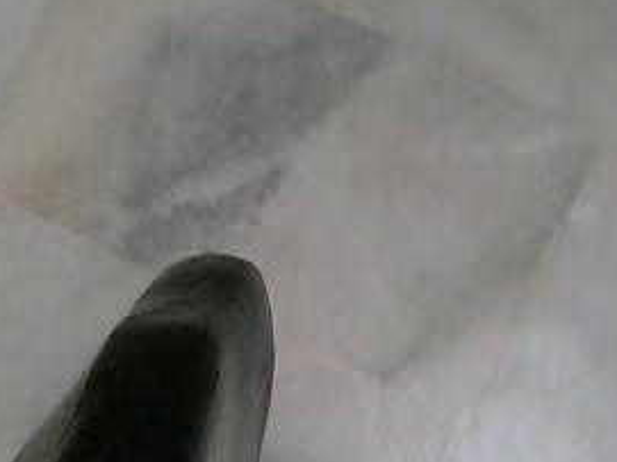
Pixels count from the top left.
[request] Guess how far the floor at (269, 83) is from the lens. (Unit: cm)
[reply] About 72.5 cm
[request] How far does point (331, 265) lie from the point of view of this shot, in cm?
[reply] About 68.4 cm
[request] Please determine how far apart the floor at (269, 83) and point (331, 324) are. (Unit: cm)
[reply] About 19.5 cm
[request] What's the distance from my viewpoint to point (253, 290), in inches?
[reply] About 3.6 in
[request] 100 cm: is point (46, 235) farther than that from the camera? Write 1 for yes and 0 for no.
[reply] 0
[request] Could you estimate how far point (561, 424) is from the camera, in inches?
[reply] About 25.5 in
